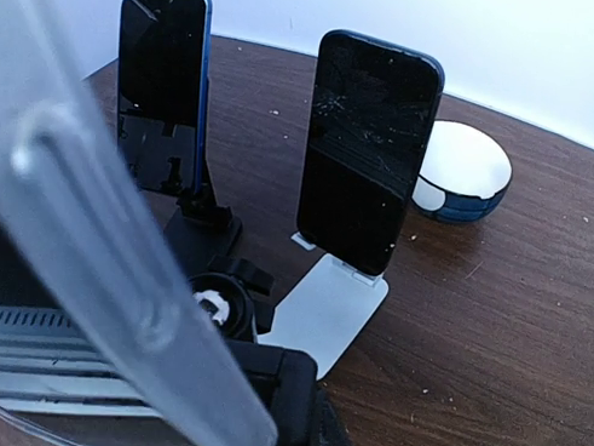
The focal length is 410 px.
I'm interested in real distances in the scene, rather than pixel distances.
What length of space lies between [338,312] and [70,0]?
0.676m

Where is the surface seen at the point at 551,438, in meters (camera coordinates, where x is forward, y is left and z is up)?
(0.252, -0.201, -0.171)

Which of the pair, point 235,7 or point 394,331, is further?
point 235,7

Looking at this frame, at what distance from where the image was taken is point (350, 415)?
0.278 metres

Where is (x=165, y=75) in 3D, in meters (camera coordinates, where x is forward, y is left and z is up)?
(0.254, 0.088, 0.099)

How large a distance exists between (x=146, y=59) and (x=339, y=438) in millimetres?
260

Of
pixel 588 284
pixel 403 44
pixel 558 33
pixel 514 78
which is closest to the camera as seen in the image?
pixel 588 284

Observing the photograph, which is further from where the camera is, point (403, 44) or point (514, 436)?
point (403, 44)

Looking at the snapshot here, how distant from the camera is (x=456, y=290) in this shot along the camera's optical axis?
0.347 m

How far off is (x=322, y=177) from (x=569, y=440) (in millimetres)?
287

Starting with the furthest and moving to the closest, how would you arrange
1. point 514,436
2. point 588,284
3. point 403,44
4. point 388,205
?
point 403,44 > point 588,284 > point 514,436 > point 388,205

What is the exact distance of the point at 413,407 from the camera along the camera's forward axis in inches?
11.03

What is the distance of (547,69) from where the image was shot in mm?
482

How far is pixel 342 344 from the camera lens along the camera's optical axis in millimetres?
310

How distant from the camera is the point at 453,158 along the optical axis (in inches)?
16.40

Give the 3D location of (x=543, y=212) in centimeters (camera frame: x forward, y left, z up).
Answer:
(40.8, -27.9, 0.8)

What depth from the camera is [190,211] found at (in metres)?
0.385

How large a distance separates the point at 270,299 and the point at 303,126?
24.8 cm

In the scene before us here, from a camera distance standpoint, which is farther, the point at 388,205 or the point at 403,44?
the point at 403,44

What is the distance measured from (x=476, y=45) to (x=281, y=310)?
46.4cm

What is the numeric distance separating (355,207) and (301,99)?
1.110 ft

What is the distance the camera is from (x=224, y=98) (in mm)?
553

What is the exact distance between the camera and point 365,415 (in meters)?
0.278
